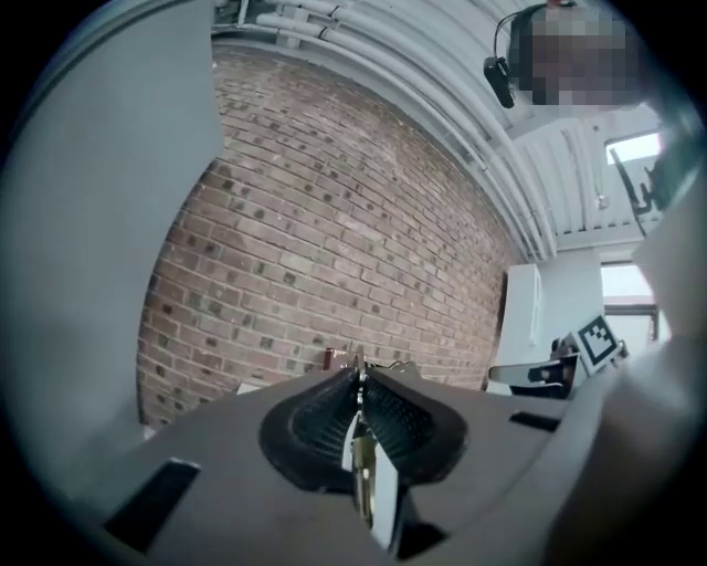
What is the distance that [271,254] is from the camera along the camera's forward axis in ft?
1.719

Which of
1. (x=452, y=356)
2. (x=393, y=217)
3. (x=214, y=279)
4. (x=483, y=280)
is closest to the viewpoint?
(x=214, y=279)

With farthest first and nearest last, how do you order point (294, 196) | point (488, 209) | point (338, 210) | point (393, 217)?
point (488, 209)
point (393, 217)
point (338, 210)
point (294, 196)

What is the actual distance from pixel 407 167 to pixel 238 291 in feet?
3.338

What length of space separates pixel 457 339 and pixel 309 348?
0.908m

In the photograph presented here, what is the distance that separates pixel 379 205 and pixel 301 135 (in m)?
0.479

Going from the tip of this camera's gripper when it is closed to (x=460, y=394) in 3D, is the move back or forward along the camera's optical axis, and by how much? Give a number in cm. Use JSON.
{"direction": "back", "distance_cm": 4.5}

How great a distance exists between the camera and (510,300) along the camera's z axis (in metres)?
1.148

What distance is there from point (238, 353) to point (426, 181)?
125.2cm

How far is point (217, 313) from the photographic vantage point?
0.440 m

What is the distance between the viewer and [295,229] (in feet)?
1.842

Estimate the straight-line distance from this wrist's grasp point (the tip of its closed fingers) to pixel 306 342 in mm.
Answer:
513

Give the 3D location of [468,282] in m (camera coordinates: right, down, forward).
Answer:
(0.766, 0.001, 1.005)

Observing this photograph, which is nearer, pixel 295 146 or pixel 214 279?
pixel 214 279

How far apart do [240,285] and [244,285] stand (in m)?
0.015

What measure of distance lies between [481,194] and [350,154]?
1321 mm

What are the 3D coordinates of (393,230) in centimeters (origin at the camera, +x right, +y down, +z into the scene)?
(17.5, -24.2, 74.4)

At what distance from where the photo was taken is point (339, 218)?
63.3 cm

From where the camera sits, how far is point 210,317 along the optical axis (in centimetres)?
42.9

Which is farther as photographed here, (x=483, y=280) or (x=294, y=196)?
(x=483, y=280)

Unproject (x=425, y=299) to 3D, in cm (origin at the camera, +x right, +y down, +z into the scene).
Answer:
(35.8, 8.6, 81.4)

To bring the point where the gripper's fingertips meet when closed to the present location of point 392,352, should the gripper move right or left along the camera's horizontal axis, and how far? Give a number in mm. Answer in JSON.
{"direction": "right", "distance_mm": 159}

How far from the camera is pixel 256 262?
1.651 feet

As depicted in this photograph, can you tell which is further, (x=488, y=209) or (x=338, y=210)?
(x=488, y=209)

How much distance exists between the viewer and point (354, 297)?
0.646 meters

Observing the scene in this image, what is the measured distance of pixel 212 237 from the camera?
1.444 ft

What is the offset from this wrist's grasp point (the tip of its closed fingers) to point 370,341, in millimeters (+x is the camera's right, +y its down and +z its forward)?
(53, 192, 560)
